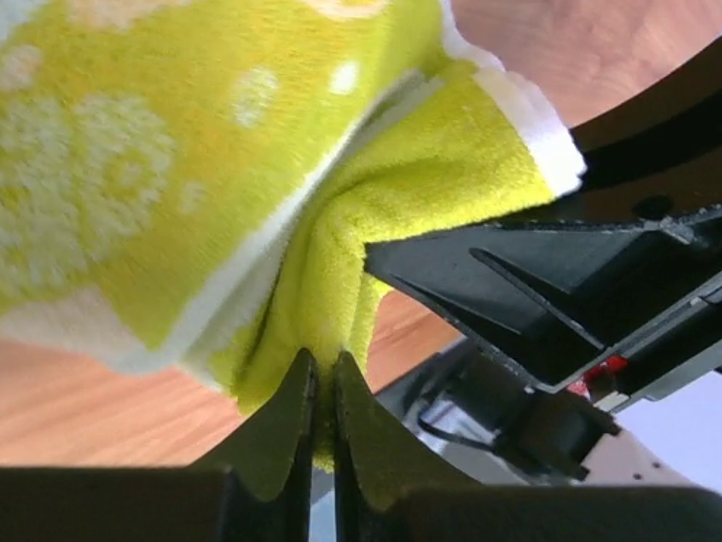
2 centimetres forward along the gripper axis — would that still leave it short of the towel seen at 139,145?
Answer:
no
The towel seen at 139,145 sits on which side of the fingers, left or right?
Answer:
left
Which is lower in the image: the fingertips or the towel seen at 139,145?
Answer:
the fingertips
